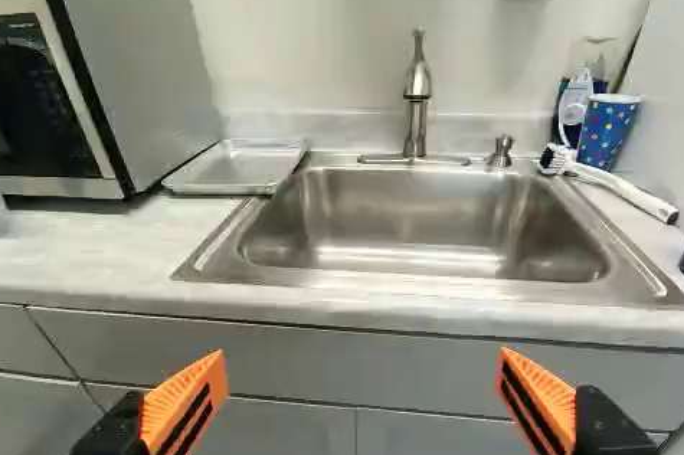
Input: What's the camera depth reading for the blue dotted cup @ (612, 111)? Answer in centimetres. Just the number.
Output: 62.7
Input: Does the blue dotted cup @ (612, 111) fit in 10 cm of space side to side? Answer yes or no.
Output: Yes.
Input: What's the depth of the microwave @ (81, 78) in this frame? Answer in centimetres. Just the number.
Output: 47.5
